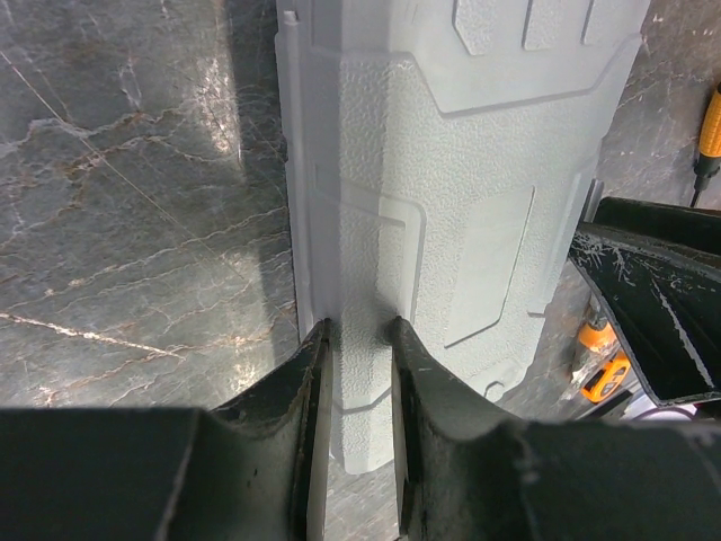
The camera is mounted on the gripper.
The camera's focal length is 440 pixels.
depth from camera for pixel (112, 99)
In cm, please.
11.2 centimetres
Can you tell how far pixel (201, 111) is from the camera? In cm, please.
12.5 centimetres
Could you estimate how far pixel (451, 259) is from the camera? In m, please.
0.146 metres
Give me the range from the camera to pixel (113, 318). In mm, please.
142 millimetres
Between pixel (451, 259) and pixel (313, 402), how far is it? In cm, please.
8.1 centimetres
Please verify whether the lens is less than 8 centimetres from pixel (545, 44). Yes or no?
no
